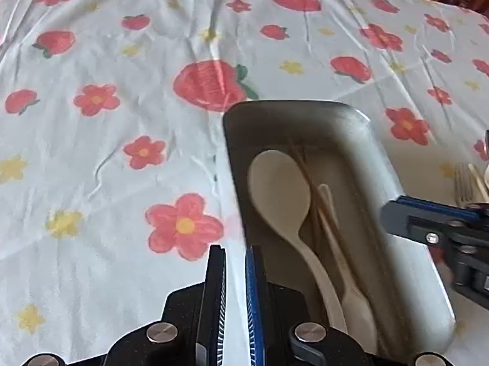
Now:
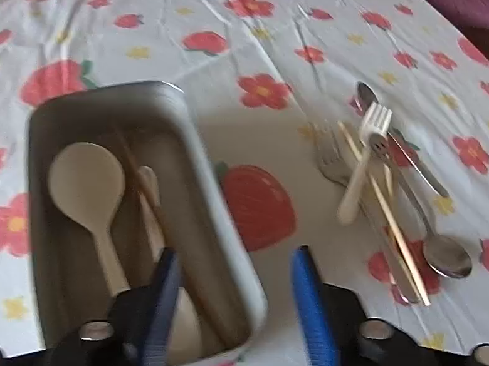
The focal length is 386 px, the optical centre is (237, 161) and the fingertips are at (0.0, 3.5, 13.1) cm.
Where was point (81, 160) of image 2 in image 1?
[276, 169]
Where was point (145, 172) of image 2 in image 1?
[322, 190]
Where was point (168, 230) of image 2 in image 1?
[345, 249]
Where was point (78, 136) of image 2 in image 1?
[265, 143]
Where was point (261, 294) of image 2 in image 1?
[452, 311]
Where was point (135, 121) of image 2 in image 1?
[306, 137]
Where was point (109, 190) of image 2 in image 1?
[299, 203]
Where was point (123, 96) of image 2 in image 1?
[307, 111]
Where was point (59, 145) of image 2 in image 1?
[255, 150]
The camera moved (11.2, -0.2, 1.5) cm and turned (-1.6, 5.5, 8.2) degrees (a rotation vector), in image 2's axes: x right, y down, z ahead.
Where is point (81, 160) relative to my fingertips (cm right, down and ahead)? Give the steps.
Same point in image 1: (276, 169)
Lens distortion: small
Corrected for the turn = (276, 169) rotated by (1.6, -5.5, -8.2) degrees = (239, 155)
Disparity in x = 239 - 81 = 158 px
Pixels from centre = 239 - 237 = 2 px
Depth = (focal length * move right - pixels from centre * move ahead) / disparity = (386 * 11.2 - 2 * 1.5) / 158 = (4323.2 - 3) / 158 = 4320.2 / 158 = 27.3 cm
Right of the camera ~ -11.7 cm
Down from the camera ~ -0.1 cm
From the fingertips = (right, down, depth) - fingertips = (-11.7, -0.1, 27.3) - (0.0, 3.5, 13.1) = (-11.7, -3.6, 14.2) cm
Between the fingers? no
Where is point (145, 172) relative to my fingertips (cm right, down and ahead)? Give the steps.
Same point in image 1: (322, 190)
Lens distortion: small
Corrected for the turn = (322, 190) rotated by (1.6, -5.5, -8.2) degrees = (286, 169)
Disparity in x = 286 - 145 = 141 px
Pixels from centre = 286 - 237 = 49 px
Depth = (focal length * move right - pixels from centre * move ahead) / disparity = (386 * 11.2 - 49 * 1.5) / 141 = (4323.2 - 73.5) / 141 = 4249.7 / 141 = 30.1 cm
Right of the camera = (x - centre x) * depth / focal length = (145 - 237) * 30.1 / 386 = -7.2 cm
Down from the camera = (y - centre y) * depth / focal length = (172 - 161) * 30.1 / 386 = 0.9 cm
From the fingertips = (right, down, depth) - fingertips = (-7.2, 0.9, 30.1) - (0.0, 3.5, 13.1) = (-7.2, -2.6, 17.0) cm
Between the fingers? no
